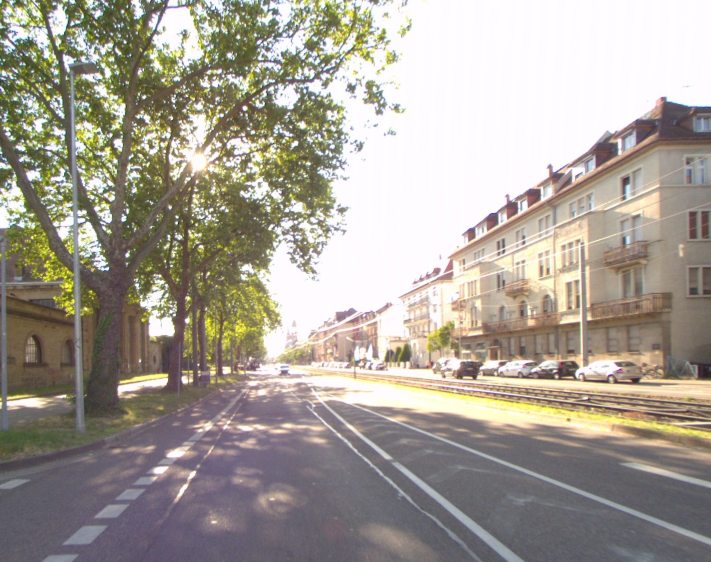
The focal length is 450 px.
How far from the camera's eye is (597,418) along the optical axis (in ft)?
44.4

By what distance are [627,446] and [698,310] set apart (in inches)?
1215

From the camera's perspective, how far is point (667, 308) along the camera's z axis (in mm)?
34195

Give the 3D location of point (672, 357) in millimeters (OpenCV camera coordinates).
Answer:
(19863, 5352, 33548)

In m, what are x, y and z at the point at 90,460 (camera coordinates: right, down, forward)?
(-5.18, 3.43, 7.64)

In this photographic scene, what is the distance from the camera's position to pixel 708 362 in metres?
34.4

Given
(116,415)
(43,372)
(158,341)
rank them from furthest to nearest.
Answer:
1. (158,341)
2. (43,372)
3. (116,415)

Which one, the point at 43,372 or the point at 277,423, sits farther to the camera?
the point at 43,372

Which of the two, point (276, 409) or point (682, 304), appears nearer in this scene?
point (276, 409)

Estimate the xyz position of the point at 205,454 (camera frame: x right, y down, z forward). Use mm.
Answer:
(-2993, 3406, 8198)

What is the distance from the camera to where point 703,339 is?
3453cm

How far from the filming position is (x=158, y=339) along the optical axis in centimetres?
5989

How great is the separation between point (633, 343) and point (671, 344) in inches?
105

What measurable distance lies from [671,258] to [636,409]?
72.5 ft

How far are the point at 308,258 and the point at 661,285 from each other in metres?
24.3

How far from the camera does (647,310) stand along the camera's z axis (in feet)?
114

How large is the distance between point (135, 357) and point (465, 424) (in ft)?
144

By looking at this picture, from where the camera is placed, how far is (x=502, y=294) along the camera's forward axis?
2130 inches

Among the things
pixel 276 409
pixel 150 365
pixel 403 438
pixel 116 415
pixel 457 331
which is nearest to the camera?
pixel 403 438

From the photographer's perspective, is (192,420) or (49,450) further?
(192,420)

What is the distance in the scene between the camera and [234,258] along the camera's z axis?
39408 mm

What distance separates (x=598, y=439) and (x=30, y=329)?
94.4ft

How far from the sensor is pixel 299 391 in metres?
26.8
